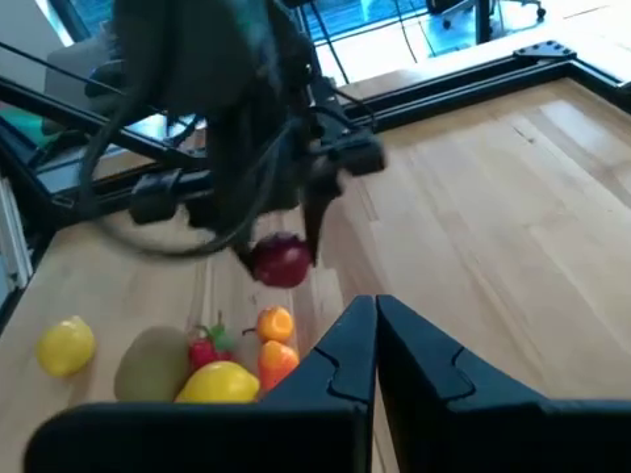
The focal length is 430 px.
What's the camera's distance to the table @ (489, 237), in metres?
0.379

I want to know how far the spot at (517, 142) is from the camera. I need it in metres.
0.470

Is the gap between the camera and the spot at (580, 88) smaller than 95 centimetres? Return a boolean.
true

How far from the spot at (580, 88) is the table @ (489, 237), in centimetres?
29.4

